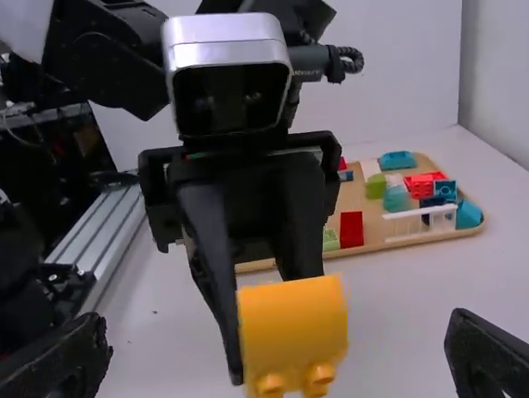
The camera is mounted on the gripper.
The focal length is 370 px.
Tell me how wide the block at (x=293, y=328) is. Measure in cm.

3.2 cm, roughly.

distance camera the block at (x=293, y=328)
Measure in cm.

I'd say 10.5 cm.

